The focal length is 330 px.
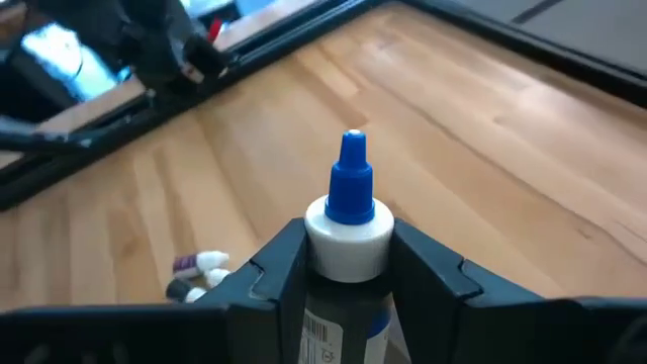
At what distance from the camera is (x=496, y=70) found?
0.37 meters

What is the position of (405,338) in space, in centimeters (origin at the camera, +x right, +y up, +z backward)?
(2.2, -4.1, -8.6)

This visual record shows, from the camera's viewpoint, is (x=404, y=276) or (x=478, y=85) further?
(x=478, y=85)

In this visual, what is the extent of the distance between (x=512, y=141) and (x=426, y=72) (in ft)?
0.46

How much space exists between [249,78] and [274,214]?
0.26 metres

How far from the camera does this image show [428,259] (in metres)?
0.08

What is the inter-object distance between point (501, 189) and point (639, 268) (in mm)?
99

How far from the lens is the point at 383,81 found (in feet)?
1.33

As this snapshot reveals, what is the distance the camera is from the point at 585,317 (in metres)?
0.04

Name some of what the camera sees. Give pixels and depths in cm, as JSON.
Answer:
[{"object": "blue-capped bottle", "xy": [350, 214], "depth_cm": 9.4}]

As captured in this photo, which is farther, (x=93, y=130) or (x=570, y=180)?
(x=93, y=130)

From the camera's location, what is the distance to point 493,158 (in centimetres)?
30.0

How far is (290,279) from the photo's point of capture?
6.8cm

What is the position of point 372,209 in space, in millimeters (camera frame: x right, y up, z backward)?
(15, -8, -97)

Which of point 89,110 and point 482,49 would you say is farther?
point 89,110

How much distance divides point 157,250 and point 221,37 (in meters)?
0.39

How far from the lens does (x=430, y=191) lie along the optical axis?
295 millimetres

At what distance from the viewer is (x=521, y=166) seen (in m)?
0.29
